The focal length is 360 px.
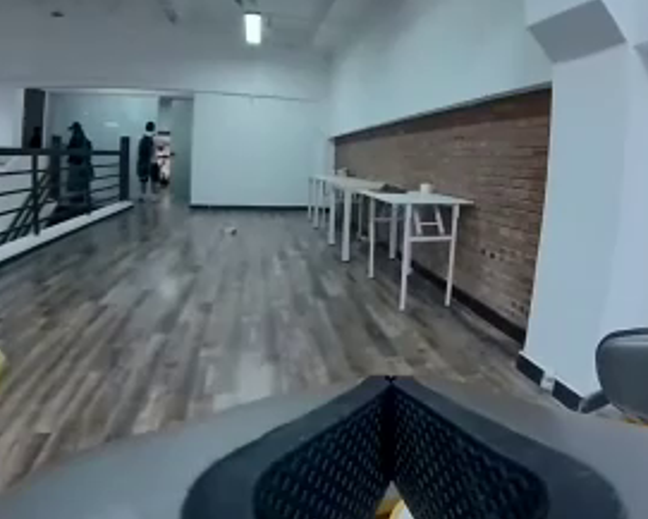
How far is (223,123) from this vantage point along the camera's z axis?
5371 mm

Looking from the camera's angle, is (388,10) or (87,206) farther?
(87,206)

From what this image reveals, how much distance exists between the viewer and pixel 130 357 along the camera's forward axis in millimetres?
1740

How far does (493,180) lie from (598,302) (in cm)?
113.0

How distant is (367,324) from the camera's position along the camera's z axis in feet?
7.214

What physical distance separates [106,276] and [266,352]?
1.801 m

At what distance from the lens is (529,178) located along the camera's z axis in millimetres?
1733

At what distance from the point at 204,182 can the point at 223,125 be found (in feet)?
3.094

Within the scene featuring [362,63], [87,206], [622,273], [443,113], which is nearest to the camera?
[622,273]

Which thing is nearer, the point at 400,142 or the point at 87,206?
the point at 400,142

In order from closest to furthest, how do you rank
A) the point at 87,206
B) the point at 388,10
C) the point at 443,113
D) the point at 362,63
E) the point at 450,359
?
the point at 450,359 → the point at 443,113 → the point at 388,10 → the point at 362,63 → the point at 87,206

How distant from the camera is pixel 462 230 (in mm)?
2430

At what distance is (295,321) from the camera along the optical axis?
2.235 metres

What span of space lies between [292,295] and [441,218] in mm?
1209

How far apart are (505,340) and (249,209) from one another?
4761 mm

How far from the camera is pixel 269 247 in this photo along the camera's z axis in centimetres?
401.6

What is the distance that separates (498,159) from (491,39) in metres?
0.738

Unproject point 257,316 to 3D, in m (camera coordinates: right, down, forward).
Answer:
(-0.415, 0.357, 2.281)

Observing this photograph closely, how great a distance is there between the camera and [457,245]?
2.499 metres

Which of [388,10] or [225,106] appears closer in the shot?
[388,10]

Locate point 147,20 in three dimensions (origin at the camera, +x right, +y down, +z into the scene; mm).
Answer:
(-2892, -3576, 4734)

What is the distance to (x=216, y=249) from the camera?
149.41 inches

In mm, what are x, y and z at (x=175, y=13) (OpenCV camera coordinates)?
(-2395, -3634, 4668)
